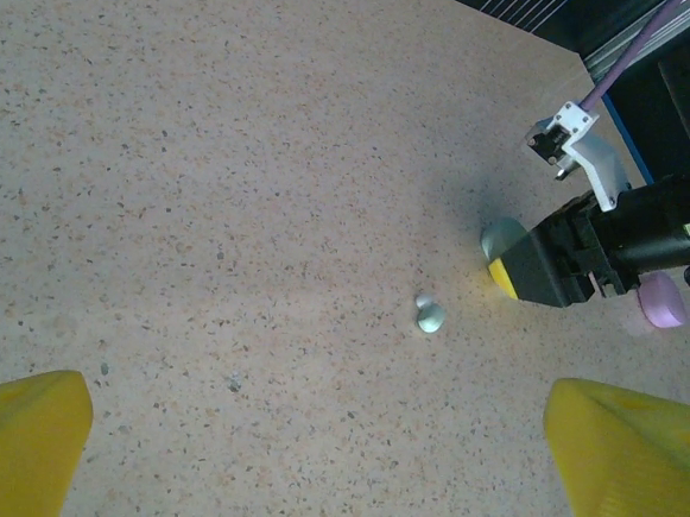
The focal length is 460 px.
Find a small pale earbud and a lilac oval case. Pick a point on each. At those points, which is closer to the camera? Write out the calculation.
Small pale earbud: pixel (429, 315), depth ≈ 31.4 cm
Lilac oval case: pixel (663, 301), depth ≈ 47.0 cm
Comparison: 31.4 < 47.0
Answer: small pale earbud
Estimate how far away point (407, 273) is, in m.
0.336
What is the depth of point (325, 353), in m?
0.275
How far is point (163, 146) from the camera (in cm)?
27.8
